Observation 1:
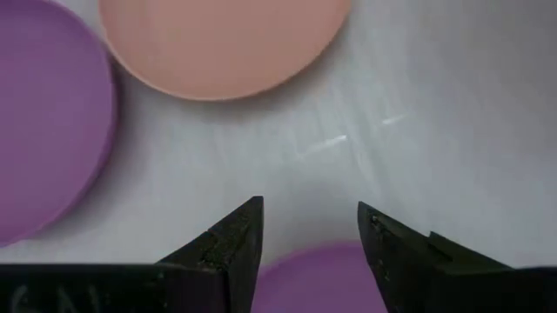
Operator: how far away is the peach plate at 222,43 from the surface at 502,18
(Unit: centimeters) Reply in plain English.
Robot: It comes to 21.1 cm.
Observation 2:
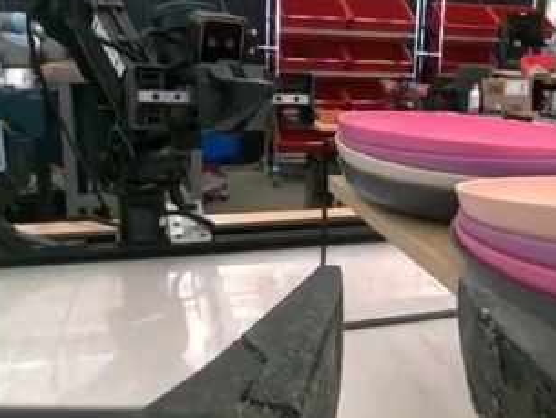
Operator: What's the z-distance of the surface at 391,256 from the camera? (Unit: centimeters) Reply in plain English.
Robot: Maybe 71.1 cm.
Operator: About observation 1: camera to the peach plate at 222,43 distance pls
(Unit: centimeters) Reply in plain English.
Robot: 22.3 cm.
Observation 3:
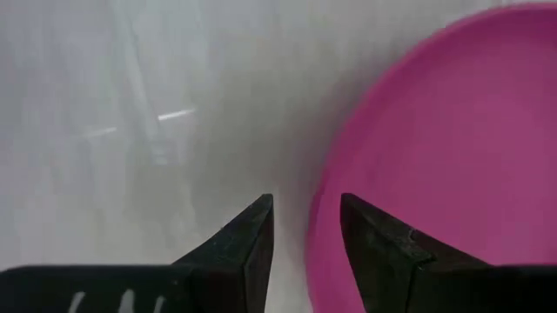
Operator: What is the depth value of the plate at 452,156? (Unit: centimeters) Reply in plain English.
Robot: Maybe 15.3 cm.
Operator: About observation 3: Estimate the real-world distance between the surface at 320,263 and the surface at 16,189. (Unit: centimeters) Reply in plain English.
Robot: It comes to 14.2 cm.
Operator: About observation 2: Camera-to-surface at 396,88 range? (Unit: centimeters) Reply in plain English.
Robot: I'd say 342.5 cm.
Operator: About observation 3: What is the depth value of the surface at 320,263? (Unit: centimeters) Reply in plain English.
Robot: Maybe 14.4 cm.
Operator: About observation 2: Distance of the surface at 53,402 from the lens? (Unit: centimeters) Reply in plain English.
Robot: That's 44.0 cm.
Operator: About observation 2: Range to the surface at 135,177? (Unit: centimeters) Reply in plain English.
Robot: I'd say 69.2 cm.
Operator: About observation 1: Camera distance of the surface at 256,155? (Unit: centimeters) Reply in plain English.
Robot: It's roughly 21.2 cm from the lens.
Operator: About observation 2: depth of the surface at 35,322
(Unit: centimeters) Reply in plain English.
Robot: About 55.1 cm from the camera.
